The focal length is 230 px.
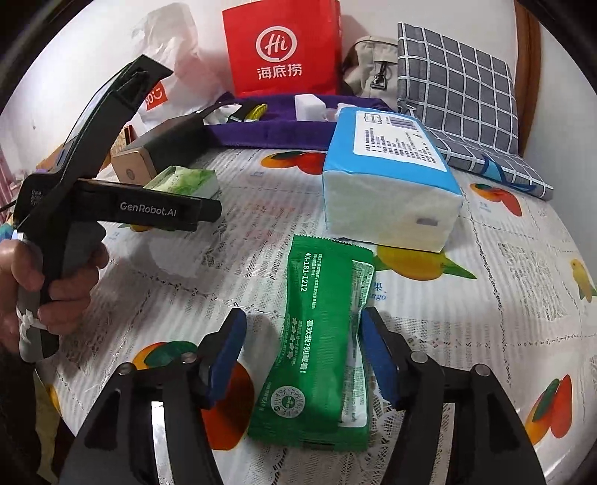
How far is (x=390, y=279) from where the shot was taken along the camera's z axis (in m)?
0.137

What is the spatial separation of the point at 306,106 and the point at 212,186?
16.4cm

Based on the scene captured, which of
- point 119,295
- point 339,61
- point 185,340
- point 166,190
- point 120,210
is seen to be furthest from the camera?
point 339,61

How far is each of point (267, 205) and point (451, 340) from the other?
17.4cm

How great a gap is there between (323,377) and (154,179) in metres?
0.242

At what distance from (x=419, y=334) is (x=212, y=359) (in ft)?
0.347

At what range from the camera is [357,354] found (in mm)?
108

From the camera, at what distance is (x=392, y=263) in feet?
0.478

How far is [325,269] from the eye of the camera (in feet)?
0.440

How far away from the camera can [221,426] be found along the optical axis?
0.085 m

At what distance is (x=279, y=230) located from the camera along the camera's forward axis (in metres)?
0.173

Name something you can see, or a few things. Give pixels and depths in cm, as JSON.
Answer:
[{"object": "green packet", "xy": [320, 347], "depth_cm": 10.8}]

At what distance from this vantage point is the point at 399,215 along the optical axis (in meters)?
0.134

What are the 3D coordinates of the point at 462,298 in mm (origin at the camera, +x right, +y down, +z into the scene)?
(105, 30, 123)

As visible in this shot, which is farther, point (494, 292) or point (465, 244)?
point (465, 244)

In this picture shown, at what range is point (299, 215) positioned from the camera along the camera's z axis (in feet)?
0.605

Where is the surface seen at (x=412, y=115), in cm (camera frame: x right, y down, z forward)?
(16.7, -21.2, 27.6)

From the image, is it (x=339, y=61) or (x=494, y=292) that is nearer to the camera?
(x=494, y=292)
